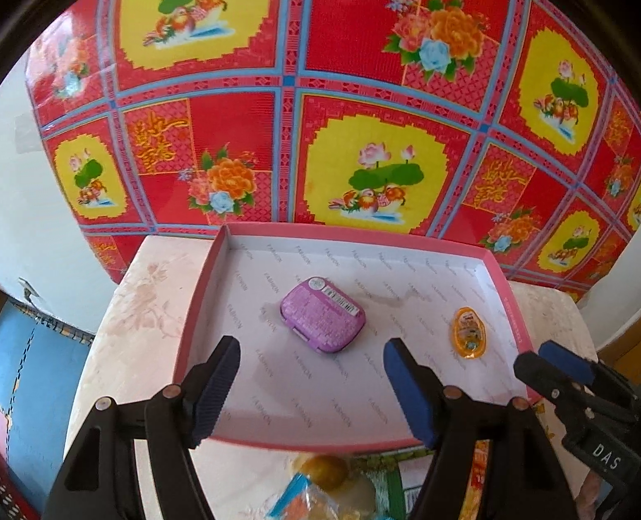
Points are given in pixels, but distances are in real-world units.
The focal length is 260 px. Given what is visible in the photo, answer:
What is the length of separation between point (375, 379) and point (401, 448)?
56mm

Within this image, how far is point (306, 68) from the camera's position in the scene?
0.421ft

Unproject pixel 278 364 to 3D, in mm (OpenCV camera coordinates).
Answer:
(-29, 73, 164)

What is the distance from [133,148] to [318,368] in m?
0.23

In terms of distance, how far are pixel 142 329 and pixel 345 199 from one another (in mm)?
199

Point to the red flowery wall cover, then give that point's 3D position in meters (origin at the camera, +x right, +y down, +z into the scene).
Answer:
(288, 158), at (-0.024, -0.077, 0.179)

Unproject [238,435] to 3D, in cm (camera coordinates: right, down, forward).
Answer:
(-5.2, 11.1, 12.6)

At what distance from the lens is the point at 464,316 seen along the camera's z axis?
194mm

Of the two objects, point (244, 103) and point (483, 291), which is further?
point (483, 291)

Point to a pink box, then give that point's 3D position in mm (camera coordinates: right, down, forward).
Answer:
[197, 306], at (-86, 32, 159)

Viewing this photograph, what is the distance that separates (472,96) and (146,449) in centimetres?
33.2

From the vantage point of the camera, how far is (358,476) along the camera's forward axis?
0.11 m

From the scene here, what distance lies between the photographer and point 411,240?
232 millimetres

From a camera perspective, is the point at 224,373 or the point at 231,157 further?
the point at 231,157

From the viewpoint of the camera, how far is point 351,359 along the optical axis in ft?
0.57

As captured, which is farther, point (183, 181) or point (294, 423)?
point (183, 181)

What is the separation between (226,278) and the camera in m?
0.20

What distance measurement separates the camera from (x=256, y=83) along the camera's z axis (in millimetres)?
135

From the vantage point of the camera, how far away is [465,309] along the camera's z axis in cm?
19.9
